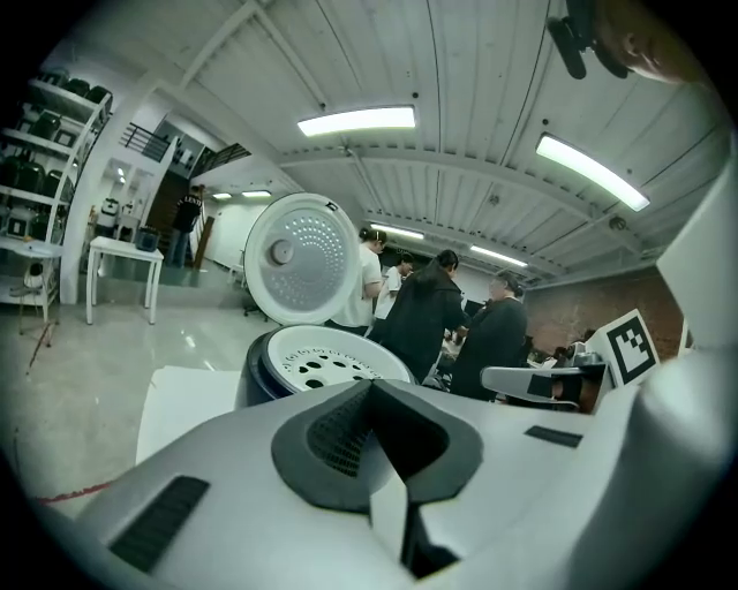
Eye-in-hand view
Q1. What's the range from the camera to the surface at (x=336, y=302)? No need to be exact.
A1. Depth: 41 cm.

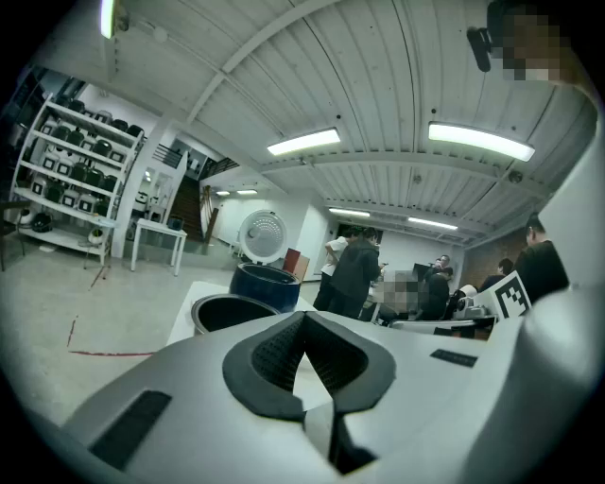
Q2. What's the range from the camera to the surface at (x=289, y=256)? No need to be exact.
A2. Depth: 370 cm.

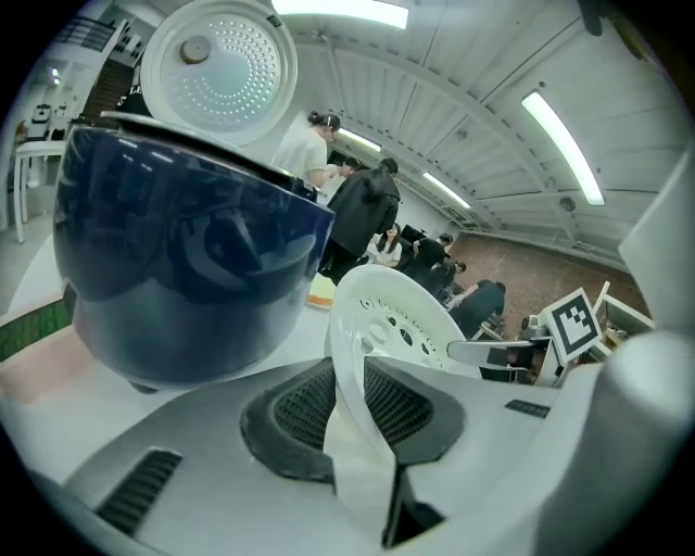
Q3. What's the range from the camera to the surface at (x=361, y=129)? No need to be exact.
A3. Depth: 266 cm.

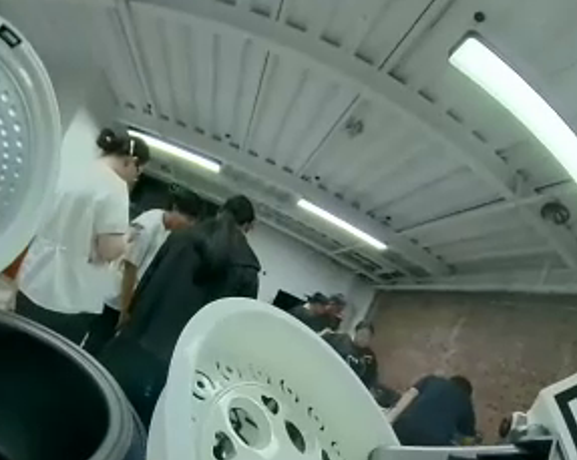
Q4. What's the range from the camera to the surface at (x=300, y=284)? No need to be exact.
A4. Depth: 486 cm.

